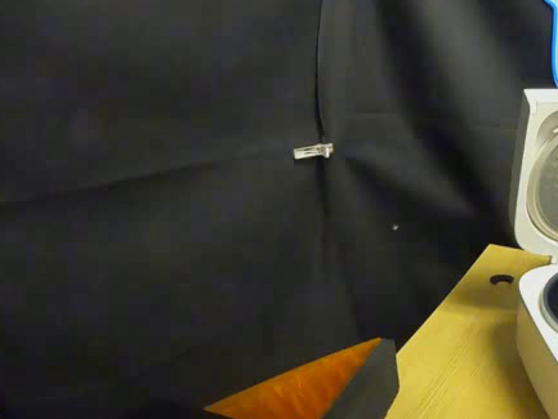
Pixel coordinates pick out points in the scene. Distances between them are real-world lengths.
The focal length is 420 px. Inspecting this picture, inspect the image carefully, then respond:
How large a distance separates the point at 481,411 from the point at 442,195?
59.6cm

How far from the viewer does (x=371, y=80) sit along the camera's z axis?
890 mm

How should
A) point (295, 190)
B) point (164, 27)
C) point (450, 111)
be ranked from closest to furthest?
point (164, 27) < point (450, 111) < point (295, 190)

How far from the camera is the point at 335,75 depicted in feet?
2.982

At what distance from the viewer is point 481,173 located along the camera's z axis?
2.644 ft

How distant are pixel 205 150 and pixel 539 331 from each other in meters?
0.648

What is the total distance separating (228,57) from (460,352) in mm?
707

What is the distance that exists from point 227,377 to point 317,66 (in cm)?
82.5

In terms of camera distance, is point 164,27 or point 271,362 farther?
point 271,362

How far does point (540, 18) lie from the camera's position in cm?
60.1

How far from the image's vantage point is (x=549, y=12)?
22.96 inches

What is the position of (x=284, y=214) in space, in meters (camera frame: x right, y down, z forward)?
(0.011, 0.013, 0.944)

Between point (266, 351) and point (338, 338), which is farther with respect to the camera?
point (338, 338)

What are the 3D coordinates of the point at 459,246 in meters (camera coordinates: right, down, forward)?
(0.422, 0.108, 0.911)

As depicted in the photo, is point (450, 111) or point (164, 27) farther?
point (450, 111)

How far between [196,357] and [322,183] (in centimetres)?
55.0

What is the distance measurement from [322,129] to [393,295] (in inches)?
20.91

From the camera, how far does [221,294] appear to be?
86.3 cm

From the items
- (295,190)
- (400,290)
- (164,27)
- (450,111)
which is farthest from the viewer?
(400,290)

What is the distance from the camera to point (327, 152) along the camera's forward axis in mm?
963

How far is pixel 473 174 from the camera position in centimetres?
82.0

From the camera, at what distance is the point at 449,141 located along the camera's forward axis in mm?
828

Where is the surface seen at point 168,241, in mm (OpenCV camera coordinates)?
(-216, 71, 766)
